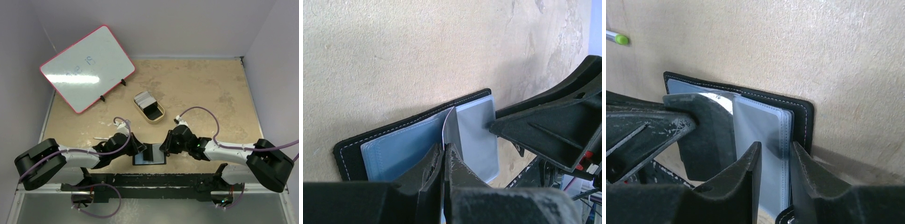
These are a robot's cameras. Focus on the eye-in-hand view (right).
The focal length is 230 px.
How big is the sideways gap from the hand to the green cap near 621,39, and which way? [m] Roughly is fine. For the green cap near 621,39: 0.16 m to the left.
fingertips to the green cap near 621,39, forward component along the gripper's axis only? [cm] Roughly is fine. About 13 cm, forward only.
